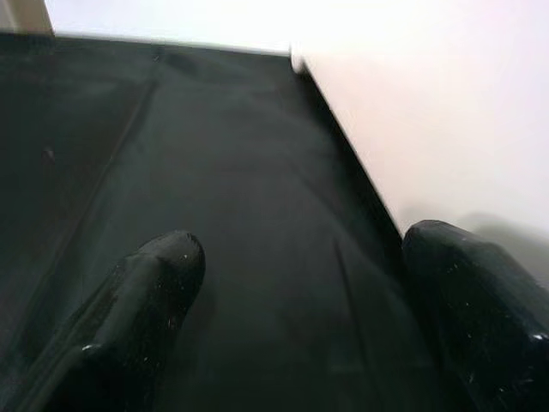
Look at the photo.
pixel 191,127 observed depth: 0.273 m
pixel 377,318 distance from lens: 0.172 m
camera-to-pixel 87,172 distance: 0.215 m
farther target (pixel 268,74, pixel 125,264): Pixel 268,74
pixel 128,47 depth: 0.357 m
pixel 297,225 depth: 0.211 m
